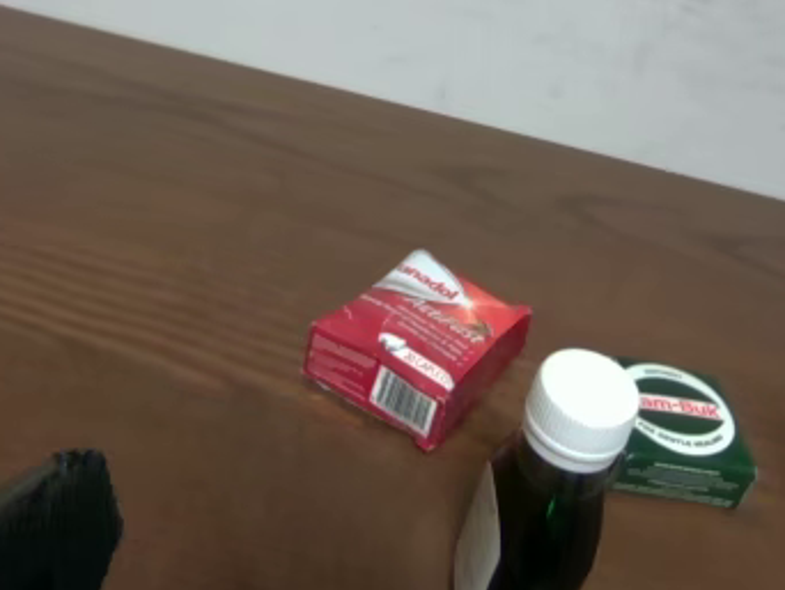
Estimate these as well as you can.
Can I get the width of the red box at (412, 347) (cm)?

7.3 cm

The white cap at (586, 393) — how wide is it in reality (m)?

0.029 m

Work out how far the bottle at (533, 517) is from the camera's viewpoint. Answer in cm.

21.4 cm

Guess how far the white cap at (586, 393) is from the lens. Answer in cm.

20.4 cm

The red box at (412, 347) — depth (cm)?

31.8 cm

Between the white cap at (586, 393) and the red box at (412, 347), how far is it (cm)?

12.6 cm

